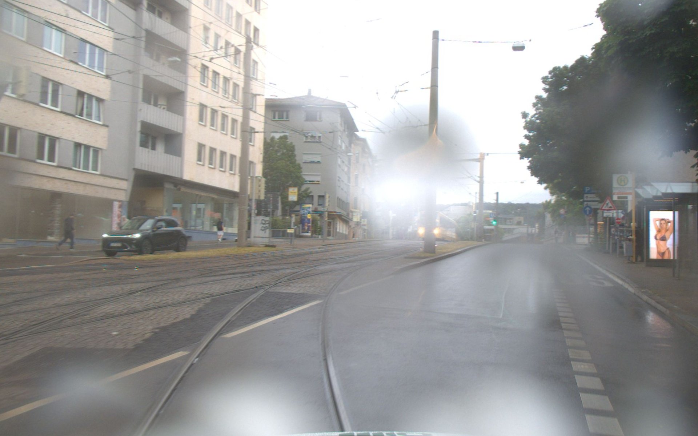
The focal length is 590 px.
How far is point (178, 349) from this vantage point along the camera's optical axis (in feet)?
22.0

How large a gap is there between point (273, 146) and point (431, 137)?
48716mm

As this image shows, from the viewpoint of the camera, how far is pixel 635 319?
10169 mm

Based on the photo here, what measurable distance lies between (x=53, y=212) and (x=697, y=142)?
1434 inches

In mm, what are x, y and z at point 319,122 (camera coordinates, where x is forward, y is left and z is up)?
(78877, 4794, 11725)

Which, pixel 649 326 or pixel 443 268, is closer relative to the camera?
pixel 649 326

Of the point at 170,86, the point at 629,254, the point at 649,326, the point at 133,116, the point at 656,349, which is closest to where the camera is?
the point at 656,349

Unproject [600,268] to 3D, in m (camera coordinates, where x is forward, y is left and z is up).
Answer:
(22.05, -9.23, -1.93)

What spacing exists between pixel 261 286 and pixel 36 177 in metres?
21.9

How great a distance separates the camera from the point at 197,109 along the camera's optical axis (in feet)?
137

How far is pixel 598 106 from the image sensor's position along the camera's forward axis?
107 ft

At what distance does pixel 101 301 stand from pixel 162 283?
2.83 m

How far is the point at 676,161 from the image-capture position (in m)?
11.1

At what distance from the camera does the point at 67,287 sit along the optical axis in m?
12.5

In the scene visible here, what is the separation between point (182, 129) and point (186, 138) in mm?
678

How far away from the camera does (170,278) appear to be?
14.4 metres

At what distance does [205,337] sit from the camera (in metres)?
7.46

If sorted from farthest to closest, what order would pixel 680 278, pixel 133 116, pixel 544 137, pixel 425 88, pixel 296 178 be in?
pixel 296 178 > pixel 133 116 > pixel 544 137 > pixel 425 88 > pixel 680 278

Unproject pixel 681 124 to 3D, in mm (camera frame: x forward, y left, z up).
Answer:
(13023, -7259, 1898)

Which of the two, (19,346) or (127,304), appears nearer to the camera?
(19,346)

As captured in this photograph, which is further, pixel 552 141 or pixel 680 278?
pixel 552 141

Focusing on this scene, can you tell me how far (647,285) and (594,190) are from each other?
27.6 metres

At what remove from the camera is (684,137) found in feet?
40.6
